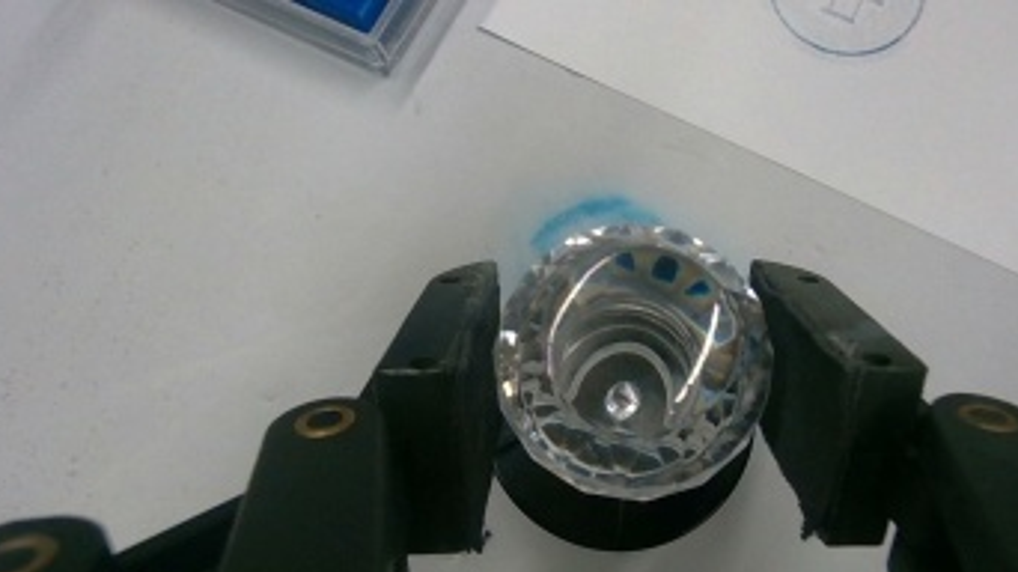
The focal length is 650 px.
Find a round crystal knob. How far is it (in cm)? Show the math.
Pixel: (635, 356)
Edge pixels: (632, 227), (632, 499)
Size in pixels = 499 − 227 = 272 px
Real size ≈ 4.3 cm
Distance from the camera = focal length × real size / size in pixels = 650 × 4.3 / 272 = 10.3 cm
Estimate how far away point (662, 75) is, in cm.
16.3
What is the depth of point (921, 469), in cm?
7.7
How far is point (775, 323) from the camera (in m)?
0.101
